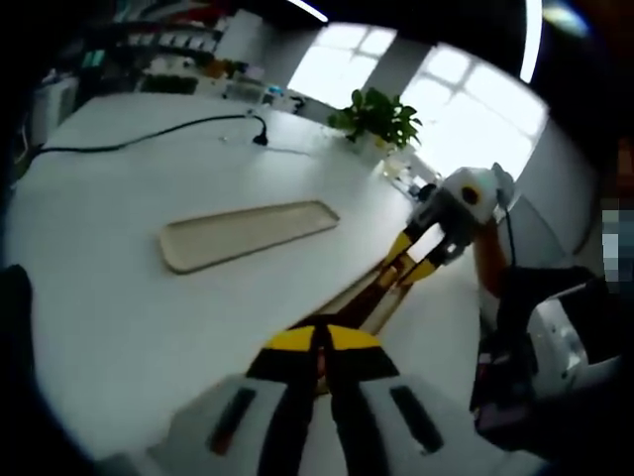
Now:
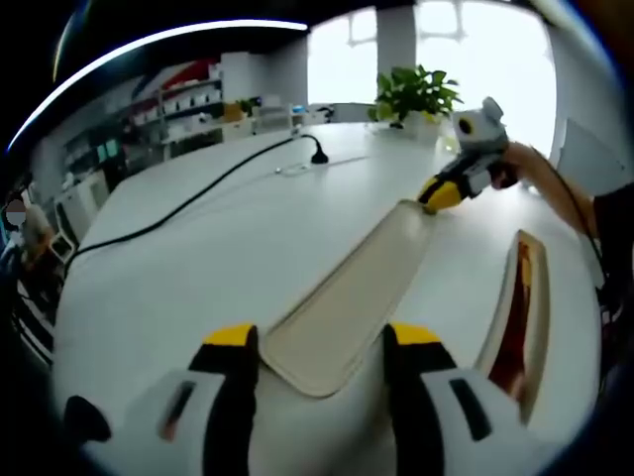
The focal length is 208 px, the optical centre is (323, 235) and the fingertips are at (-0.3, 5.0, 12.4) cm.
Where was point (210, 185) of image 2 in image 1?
[164, 131]
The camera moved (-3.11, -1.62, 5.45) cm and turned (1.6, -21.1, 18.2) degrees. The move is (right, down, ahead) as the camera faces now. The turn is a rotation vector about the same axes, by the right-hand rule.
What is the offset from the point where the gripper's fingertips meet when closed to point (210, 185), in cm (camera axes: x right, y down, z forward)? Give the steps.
Same point in image 1: (164, 131)
Lens distortion: too large to triangulate
Depth ≈ 26.5 cm
Right of the camera ≈ -16.4 cm
Down from the camera ≈ -7.2 cm
From the fingertips = (right, down, depth) - fingertips = (-16.4, -7.2, 26.5) - (-0.3, 5.0, 12.4) = (-16.1, -12.2, 14.1) cm
Between the fingers? no
